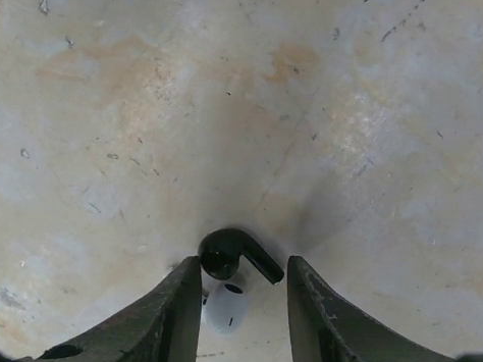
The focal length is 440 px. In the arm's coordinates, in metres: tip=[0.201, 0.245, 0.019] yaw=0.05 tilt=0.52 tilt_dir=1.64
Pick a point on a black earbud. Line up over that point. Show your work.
Black earbud: at (227, 243)
Where the gripper would land: (244, 265)
Offset right in the image ≈ -0.006 m
Offset up in the image ≈ 0.009 m
Image right, in the arm's axes = (cos(yaw), sin(yaw)) = (cos(0.05), sin(0.05)) = (0.999, 0.050)
Image up, in the arm's axes = (-sin(yaw), cos(yaw)) = (-0.050, 0.999)
Move = offset right × image right + offset up × image up = -0.006 × (0.999, 0.050) + 0.009 × (-0.050, 0.999) = (-0.006, 0.009) m
Goal = tip + move = (0.201, 0.245) + (-0.006, 0.009) = (0.195, 0.254) m
Length of the move = √((-0.006)² + 0.009²) = 0.011 m
Lined up before the move (within 0.02 m)? 0.011 < 0.02, so yes
